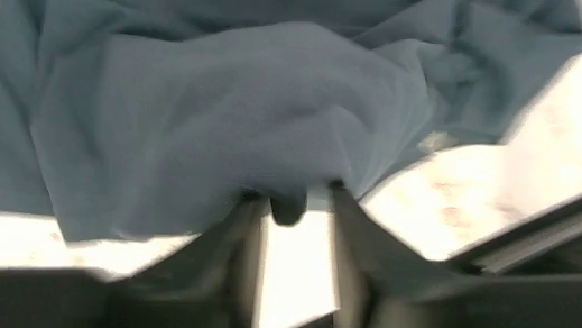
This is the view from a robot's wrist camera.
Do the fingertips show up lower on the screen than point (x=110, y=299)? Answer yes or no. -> No.
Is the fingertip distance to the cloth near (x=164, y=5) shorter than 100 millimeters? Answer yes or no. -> No.
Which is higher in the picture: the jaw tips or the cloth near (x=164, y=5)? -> The cloth near (x=164, y=5).
